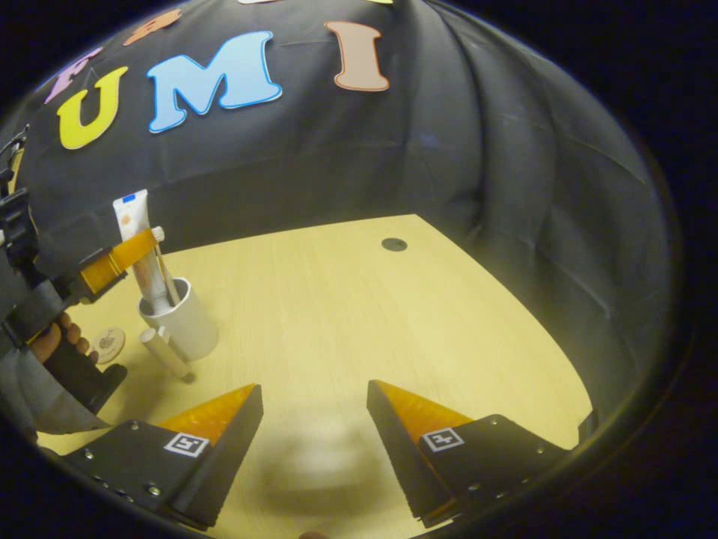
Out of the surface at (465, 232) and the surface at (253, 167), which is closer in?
surface at (253, 167)

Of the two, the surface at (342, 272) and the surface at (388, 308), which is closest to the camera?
surface at (388, 308)

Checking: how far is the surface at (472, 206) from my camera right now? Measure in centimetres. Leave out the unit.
60.2

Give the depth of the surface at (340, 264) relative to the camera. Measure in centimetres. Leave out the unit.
44.8

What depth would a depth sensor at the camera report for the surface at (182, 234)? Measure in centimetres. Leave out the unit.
51.9

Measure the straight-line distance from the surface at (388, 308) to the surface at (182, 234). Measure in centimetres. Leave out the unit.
57.6

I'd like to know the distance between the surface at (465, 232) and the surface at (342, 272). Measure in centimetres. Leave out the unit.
43.1

